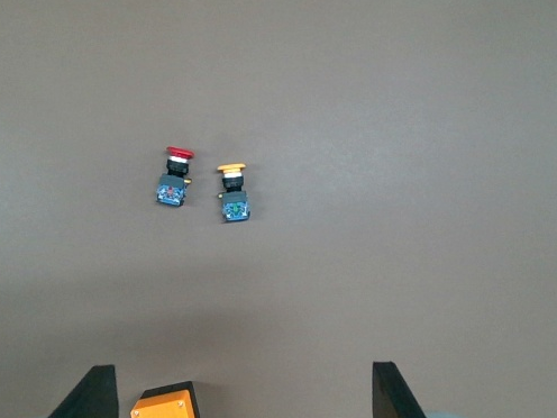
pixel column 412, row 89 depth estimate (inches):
24
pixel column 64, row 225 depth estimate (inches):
24
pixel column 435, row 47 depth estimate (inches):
24
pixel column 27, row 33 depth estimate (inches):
24
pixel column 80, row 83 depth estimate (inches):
24
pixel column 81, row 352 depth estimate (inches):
24
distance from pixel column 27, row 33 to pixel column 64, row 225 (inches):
11
